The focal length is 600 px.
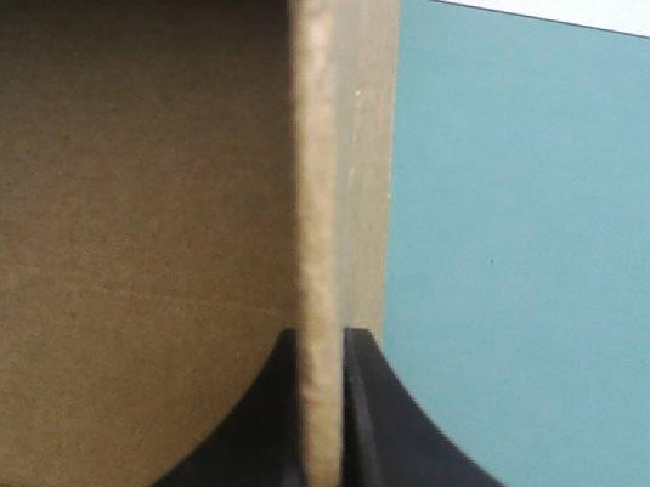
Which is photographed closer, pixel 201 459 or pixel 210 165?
pixel 201 459

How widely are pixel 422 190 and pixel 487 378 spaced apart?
0.138m

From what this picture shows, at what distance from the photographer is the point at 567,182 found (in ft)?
1.430

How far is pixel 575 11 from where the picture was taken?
48.6 centimetres

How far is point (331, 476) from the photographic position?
89 mm

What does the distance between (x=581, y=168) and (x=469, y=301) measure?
0.436ft

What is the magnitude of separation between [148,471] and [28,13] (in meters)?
0.133

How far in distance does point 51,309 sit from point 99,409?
0.106 ft

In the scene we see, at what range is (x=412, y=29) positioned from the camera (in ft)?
1.601

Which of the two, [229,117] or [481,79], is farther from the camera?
[481,79]

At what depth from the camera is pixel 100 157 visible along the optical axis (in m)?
0.158

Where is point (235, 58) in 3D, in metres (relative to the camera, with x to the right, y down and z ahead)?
(-0.023, -0.047, 0.150)

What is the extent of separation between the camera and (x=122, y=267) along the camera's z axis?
165 millimetres

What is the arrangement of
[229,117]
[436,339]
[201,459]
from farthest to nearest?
[436,339]
[229,117]
[201,459]

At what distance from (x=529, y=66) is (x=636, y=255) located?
0.166 meters

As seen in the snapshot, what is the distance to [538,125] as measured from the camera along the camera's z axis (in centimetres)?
45.2

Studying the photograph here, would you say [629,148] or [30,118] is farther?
[629,148]

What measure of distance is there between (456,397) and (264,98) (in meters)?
0.291

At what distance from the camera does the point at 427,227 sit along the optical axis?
42.9cm

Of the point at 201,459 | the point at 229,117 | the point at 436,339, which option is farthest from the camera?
the point at 436,339

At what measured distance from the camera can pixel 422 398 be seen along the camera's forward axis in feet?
1.281

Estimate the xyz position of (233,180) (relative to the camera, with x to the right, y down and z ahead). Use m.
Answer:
(-0.024, -0.017, 0.157)

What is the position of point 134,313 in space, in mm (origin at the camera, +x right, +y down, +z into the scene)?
(-53, 20, 168)
